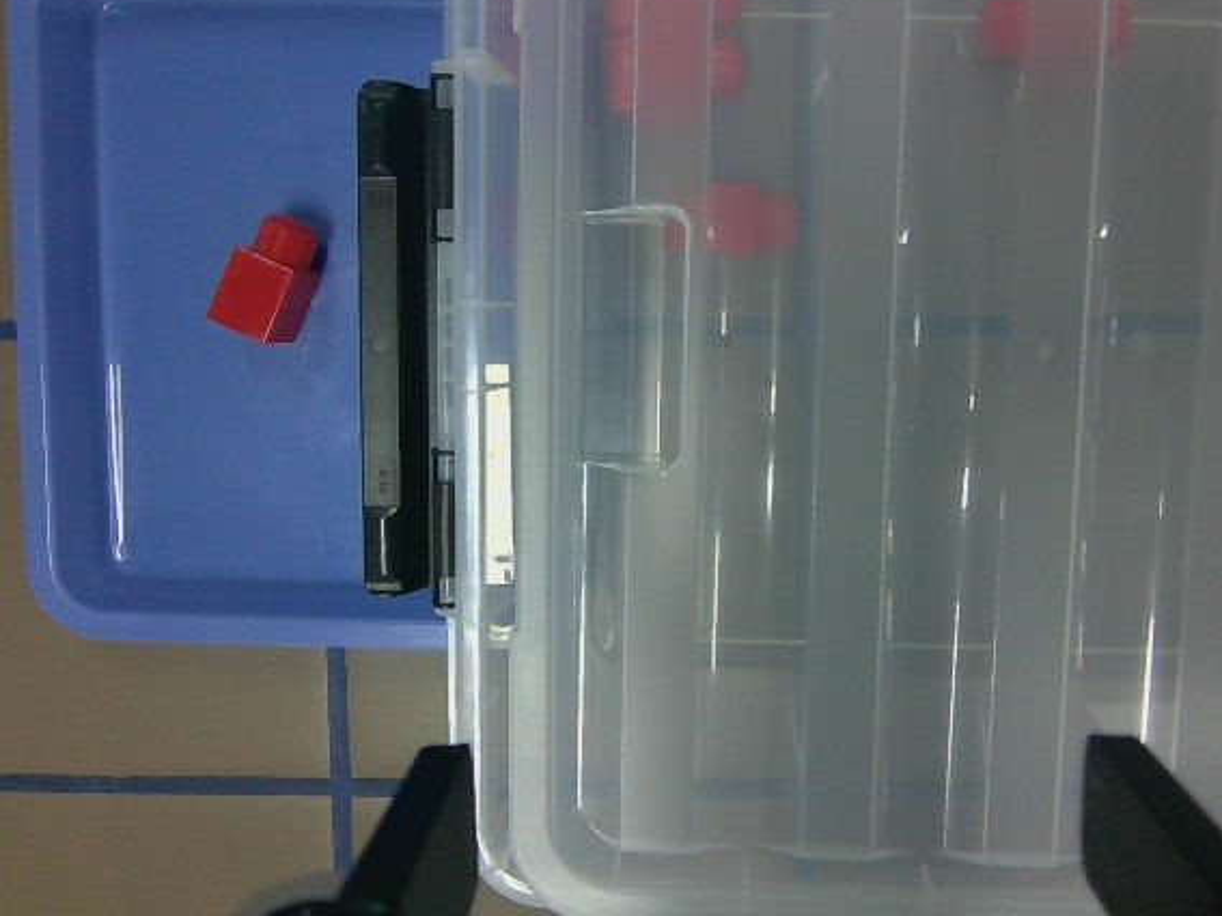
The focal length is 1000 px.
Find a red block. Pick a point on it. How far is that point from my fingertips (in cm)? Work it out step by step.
Where the fingertips would meet: pixel (772, 761), depth ~ 16.0 cm
Red block: pixel (270, 281), depth ~ 45.4 cm
Forward = object depth - fingertip depth = 45.4 - 16.0 = 29.4 cm
Right of the fingertips ~ -20.5 cm
Down from the fingertips ~ -11.3 cm
Total distance = sqrt(forward**2 + right**2 + down**2) = sqrt(29.4**2 + (-20.5)**2 + (-11.3)**2) = 37.6 cm
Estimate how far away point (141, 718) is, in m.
0.508
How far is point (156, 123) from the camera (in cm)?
47.7
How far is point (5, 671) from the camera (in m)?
0.507
